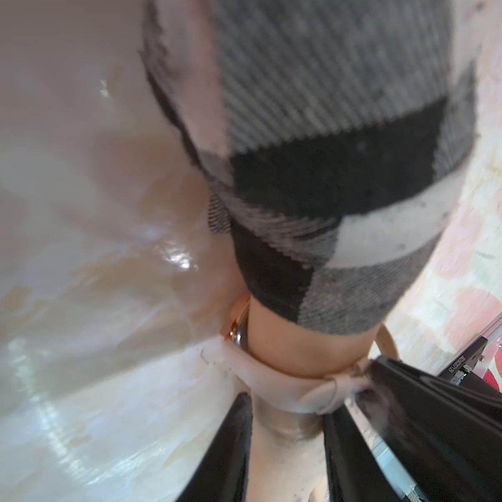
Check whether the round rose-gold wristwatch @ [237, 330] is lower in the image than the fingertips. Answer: No.
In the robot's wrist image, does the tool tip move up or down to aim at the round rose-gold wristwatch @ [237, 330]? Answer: Up.
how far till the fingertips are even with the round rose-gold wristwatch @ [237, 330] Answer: 0.6in.
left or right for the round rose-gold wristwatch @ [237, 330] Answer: Left.
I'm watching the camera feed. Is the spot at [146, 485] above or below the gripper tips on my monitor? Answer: Below.
